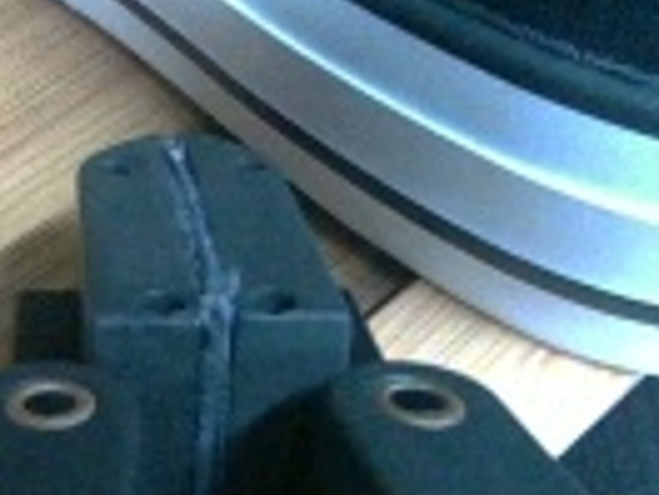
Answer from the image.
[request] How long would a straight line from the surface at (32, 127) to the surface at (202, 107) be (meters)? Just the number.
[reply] 0.02
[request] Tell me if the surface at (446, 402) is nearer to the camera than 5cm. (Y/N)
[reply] N
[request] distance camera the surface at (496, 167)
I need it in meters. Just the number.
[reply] 0.10
